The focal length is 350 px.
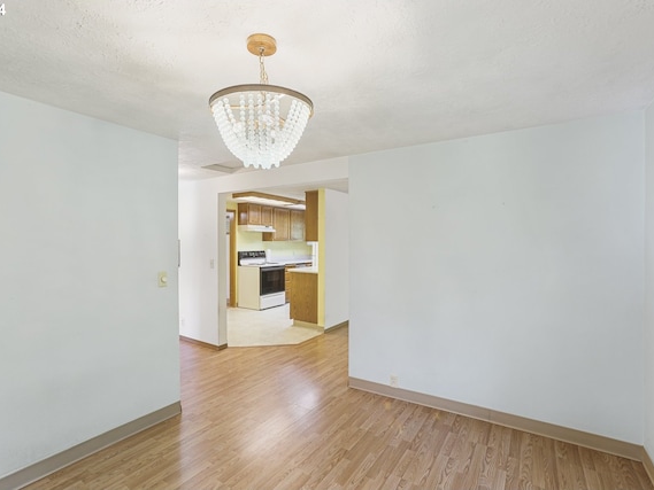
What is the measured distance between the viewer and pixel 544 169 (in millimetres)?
2673

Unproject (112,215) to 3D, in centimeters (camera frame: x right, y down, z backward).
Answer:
(-161, -22, -261)

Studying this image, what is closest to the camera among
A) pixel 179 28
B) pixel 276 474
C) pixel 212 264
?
pixel 179 28

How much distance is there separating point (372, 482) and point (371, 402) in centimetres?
110

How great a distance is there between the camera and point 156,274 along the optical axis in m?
2.92

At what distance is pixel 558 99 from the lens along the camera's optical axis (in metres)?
2.18

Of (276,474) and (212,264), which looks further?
(212,264)

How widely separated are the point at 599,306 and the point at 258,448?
260cm

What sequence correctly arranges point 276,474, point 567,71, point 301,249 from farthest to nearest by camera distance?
point 301,249 > point 276,474 > point 567,71

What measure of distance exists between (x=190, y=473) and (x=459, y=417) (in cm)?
212

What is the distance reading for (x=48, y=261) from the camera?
7.41 feet

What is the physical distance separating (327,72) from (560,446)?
2.95 meters

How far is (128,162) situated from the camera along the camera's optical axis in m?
2.71

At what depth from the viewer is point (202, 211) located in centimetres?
483

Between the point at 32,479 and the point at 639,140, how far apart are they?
4.45 m

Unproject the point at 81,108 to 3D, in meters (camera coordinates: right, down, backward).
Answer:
(-1.63, -0.90, -2.31)

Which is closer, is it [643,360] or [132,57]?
[132,57]

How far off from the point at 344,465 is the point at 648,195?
264cm

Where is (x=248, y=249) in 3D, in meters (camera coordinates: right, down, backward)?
(-1.76, 0.10, -7.91)

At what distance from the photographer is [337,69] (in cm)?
178

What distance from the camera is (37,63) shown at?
1717 mm

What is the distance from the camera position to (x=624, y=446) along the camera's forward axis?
243 centimetres
